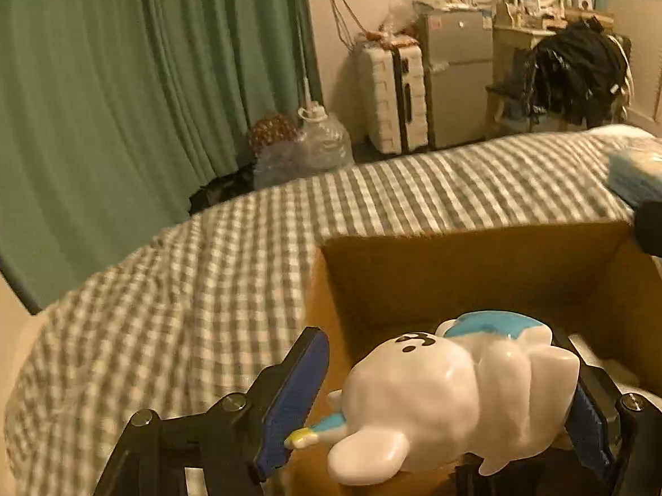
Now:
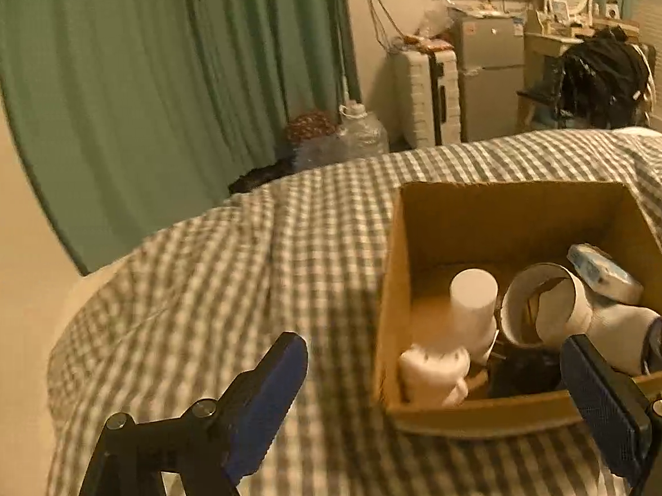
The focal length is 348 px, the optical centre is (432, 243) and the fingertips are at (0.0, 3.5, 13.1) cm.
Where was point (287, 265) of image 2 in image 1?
[207, 329]
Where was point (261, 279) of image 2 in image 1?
[180, 348]
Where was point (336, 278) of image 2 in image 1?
[263, 347]
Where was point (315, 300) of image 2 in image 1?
[239, 376]
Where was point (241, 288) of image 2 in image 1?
[155, 366]
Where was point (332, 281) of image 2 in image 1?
[258, 351]
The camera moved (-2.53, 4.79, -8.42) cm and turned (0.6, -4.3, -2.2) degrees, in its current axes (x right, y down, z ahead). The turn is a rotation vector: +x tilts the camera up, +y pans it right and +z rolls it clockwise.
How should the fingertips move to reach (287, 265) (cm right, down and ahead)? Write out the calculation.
Same point in image 1: (207, 329)
Lens distortion: too large to triangulate
Estimated depth ~ 35.0 cm
Right of the camera ~ -15.6 cm
Down from the camera ~ 2.3 cm
From the fingertips = (right, down, depth) - fingertips = (-15.6, 2.3, 35.0) - (0.0, 3.5, 13.1) = (-15.6, -1.2, 21.9) cm
Between the fingers? no
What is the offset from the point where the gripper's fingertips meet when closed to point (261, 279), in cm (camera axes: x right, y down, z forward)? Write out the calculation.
Same point in image 1: (180, 348)
Lens distortion: too large to triangulate
Estimated depth ~ 32.8 cm
Right of the camera ~ -17.7 cm
Down from the camera ~ 3.7 cm
From the fingertips = (right, down, depth) - fingertips = (-17.7, 3.7, 32.8) - (0.0, 3.5, 13.1) = (-17.7, 0.2, 19.7) cm
Between the fingers? no
